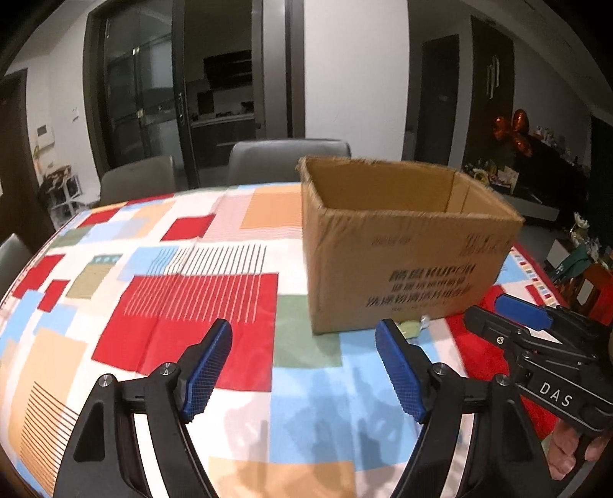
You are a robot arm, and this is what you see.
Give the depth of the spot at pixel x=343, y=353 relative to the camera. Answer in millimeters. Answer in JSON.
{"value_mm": 235}
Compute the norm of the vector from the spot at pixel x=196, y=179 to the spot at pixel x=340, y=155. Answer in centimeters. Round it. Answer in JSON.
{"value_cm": 118}
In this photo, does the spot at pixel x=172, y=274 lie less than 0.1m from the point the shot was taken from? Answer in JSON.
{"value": false}
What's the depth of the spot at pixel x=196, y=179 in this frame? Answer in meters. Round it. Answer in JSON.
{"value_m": 1.42}
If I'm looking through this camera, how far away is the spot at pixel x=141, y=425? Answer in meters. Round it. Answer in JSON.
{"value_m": 0.15}
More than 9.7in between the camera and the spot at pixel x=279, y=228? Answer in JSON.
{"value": true}
